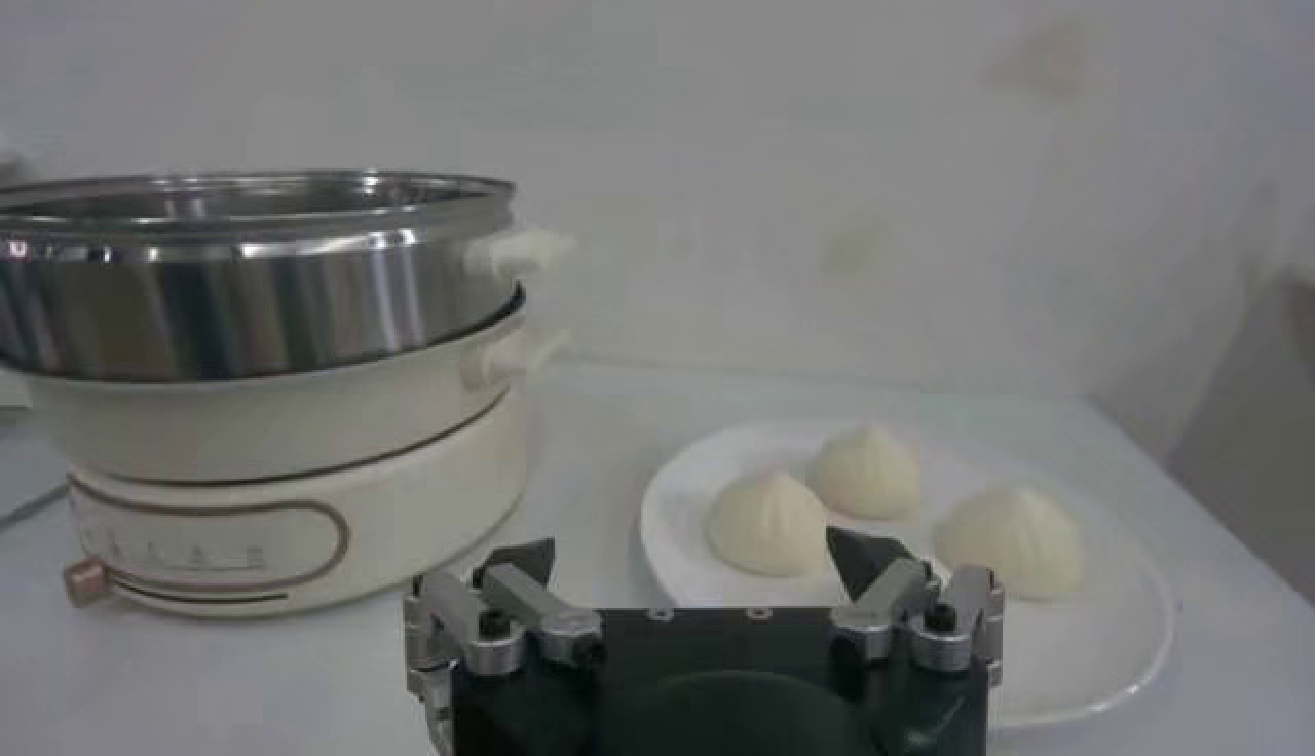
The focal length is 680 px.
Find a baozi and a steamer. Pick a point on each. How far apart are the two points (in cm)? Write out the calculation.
Baozi: pixel (769, 522), depth ≈ 42.6 cm
Steamer: pixel (268, 391), depth ≈ 32.5 cm
Offset in the image plane ≈ 27.0 cm
Depth offset = 42.6 - 32.5 = 10.1 cm
Total distance = sqrt(offset in the image plane^2 + depth offset^2) = sqrt(27.0^2 + 10.1^2) = 28.8 cm
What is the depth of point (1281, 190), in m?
0.609
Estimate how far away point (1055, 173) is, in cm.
63.3
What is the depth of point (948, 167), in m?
0.645
